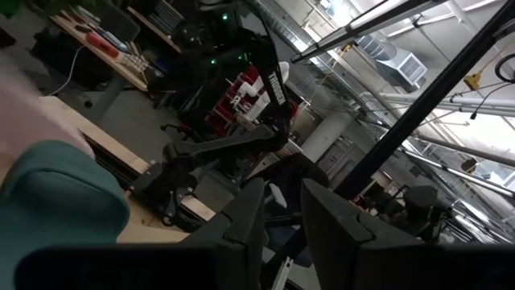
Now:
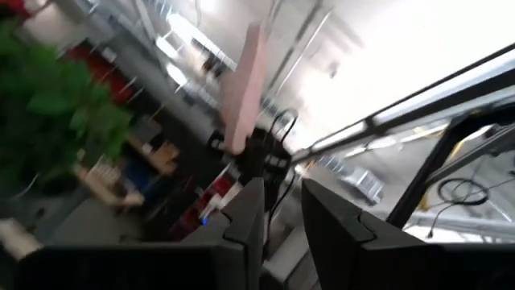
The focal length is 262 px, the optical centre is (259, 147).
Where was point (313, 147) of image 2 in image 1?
[352, 23]
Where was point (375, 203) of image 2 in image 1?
[415, 89]
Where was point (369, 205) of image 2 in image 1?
[408, 92]
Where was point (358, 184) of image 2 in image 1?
[398, 68]
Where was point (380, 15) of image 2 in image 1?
out of view
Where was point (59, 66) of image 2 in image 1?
out of view
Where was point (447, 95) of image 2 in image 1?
out of view
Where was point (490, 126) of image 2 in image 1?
out of view
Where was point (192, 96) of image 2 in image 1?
out of view
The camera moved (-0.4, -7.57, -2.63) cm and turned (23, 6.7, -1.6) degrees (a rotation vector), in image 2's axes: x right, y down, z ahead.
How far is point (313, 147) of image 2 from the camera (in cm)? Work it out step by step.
Same point in image 1: (352, 23)
Lens distortion: small
Corrected for the turn = (352, 23) rotated by (-23, -6.7, 1.6) degrees = (313, 140)
Disparity in y = 140 - 147 = -7 px, too small to triangulate
Depth by eye ≈ 328.5 cm
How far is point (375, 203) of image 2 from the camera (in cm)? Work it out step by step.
Same point in image 1: (415, 89)
Lens distortion: small
Corrected for the turn = (415, 89) rotated by (-23, -6.7, 1.6) degrees = (375, 200)
Disparity in y = 200 - 203 = -3 px, too small to triangulate
Depth by eye ≈ 399.5 cm
